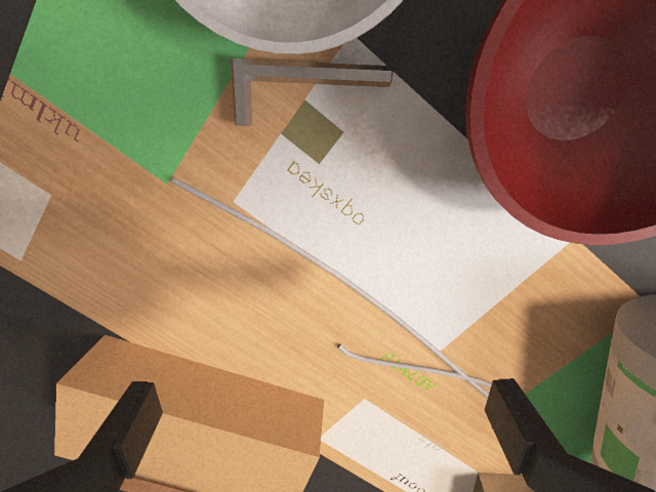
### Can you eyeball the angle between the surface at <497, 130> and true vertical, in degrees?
49

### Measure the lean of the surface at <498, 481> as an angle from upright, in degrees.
0

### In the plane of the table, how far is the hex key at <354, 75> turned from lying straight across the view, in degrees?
2

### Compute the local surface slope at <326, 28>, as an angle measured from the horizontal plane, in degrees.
57

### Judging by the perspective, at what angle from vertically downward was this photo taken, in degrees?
24

